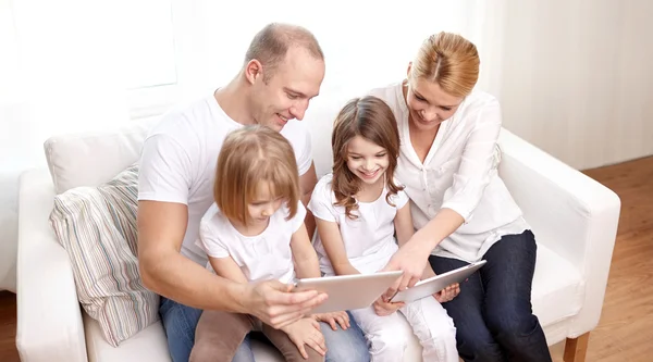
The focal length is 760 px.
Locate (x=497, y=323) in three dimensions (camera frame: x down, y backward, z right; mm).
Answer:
(358, -1900, 430)

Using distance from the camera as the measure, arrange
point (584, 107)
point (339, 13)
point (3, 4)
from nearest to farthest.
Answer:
point (3, 4) < point (339, 13) < point (584, 107)

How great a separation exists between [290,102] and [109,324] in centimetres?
68

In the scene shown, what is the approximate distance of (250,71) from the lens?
177cm

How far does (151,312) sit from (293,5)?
1.20m

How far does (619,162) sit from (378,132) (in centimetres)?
215

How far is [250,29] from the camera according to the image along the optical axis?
256 centimetres

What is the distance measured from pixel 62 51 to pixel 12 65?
6.2 inches

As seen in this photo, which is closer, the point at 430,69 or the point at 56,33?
the point at 430,69

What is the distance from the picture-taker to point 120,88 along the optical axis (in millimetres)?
2473

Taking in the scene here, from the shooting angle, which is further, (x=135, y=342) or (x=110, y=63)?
(x=110, y=63)

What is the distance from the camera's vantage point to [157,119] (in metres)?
2.19

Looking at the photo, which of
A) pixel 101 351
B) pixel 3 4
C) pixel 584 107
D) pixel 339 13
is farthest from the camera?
pixel 584 107

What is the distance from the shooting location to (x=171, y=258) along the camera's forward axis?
5.43 ft

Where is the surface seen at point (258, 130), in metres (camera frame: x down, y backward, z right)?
(-0.11, -1.67, -0.15)

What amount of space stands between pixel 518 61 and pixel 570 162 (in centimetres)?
63

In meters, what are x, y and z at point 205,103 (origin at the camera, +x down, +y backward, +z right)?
(-0.19, -1.85, -0.30)

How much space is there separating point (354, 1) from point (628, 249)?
1416mm

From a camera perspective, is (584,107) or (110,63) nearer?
(110,63)

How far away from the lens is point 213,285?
1.62 m

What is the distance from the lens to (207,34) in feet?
8.23

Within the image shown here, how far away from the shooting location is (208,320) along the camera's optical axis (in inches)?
68.4

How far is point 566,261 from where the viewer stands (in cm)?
217
